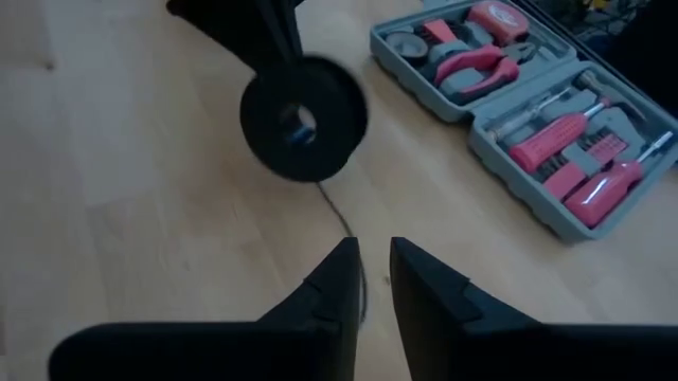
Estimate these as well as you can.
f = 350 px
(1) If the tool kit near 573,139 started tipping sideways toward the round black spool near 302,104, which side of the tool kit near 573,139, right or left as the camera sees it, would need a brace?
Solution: Left.
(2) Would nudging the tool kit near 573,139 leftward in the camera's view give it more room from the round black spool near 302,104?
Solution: No.
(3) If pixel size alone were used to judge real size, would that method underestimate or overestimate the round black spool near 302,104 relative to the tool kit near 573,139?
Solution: Overestimate.
